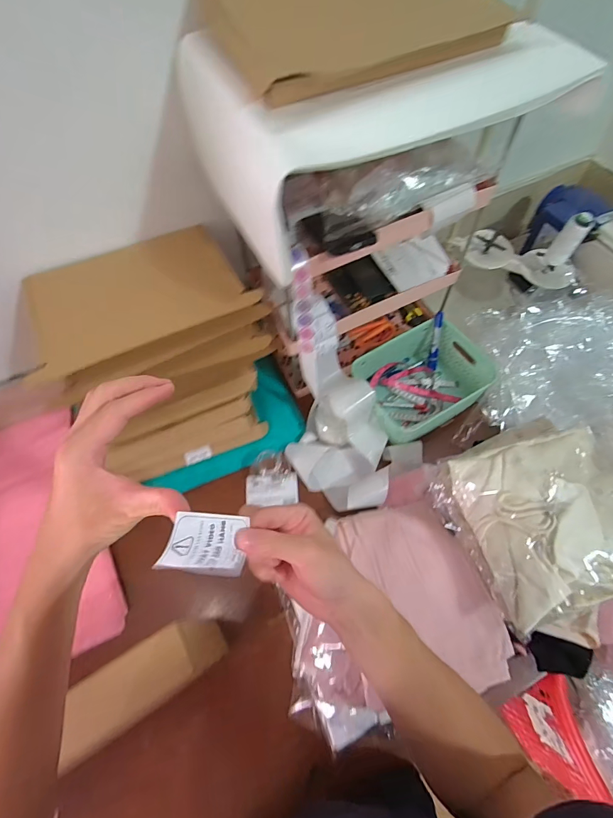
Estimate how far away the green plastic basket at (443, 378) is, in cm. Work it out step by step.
Endpoints: (379, 420), (489, 359)
Physical size ≈ 26.9 cm
Size in pixels = sqrt((489 - 379)^2 + (420 - 359)^2) = 126 px
Focal length ≈ 380 px
Distance from the camera = focal length * physical size / size in pixels = 380 * 26.9 / 126 = 81.1 cm
